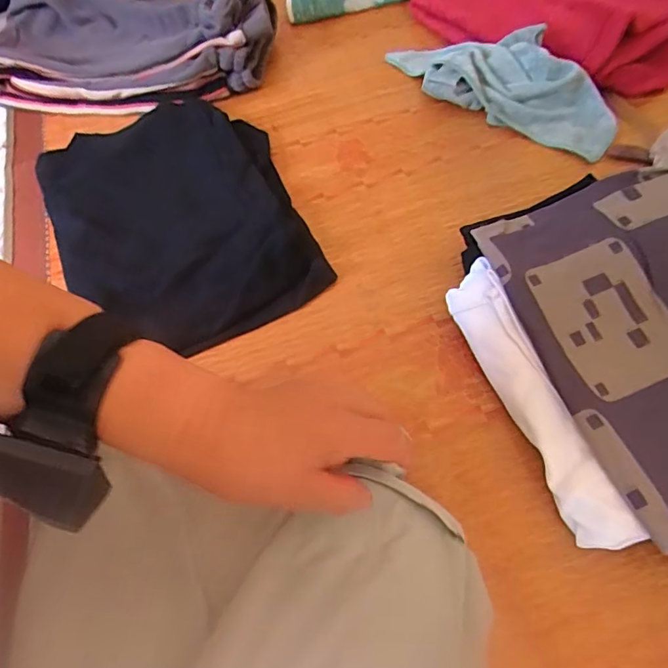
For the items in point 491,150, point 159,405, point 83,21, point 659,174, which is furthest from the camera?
point 83,21

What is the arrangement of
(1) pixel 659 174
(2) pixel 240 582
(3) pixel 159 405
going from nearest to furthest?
(3) pixel 159 405 → (2) pixel 240 582 → (1) pixel 659 174

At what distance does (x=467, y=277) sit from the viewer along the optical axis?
453 mm

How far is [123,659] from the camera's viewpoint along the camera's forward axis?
30.0 cm

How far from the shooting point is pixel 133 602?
318mm

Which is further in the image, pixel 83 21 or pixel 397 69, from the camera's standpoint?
pixel 83 21

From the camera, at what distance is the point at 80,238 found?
0.55 meters

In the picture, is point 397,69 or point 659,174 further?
point 397,69

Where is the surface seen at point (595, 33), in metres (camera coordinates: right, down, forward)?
(0.303, -0.348, 0.575)

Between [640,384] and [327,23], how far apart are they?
0.63m

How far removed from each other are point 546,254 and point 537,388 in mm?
119

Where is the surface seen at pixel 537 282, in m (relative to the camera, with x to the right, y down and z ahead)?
(0.166, -0.042, 0.404)

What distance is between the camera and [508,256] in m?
0.42

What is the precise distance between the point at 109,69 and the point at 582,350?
2.350ft

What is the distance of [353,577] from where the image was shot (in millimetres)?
310

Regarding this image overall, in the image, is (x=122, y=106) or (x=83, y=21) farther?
(x=83, y=21)

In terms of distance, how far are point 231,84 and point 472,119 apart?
0.32m

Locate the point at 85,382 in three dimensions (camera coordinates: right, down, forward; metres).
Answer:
(-0.115, 0.023, 0.230)

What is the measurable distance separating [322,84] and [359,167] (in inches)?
6.40

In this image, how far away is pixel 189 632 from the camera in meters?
0.30

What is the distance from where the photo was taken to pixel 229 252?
0.50 m

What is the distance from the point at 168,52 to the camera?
2.174 feet

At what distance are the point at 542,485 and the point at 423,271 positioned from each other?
0.23 m
